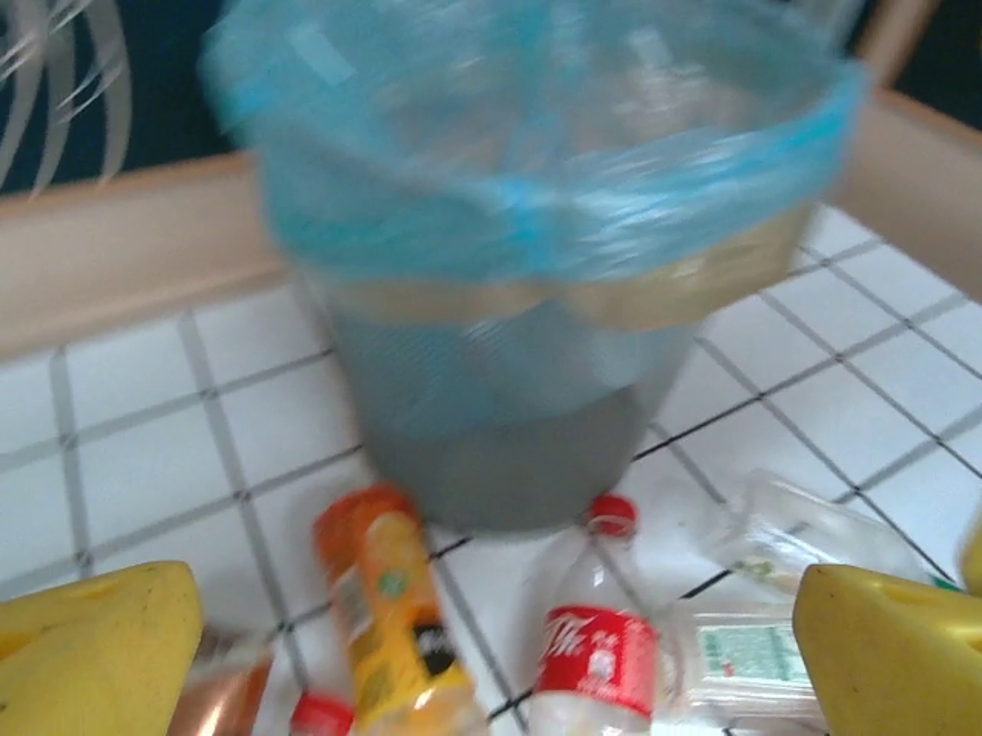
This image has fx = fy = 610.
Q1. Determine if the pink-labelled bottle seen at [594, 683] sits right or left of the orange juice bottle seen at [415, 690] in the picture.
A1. right

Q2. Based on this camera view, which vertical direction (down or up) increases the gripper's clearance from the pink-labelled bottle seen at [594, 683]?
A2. up

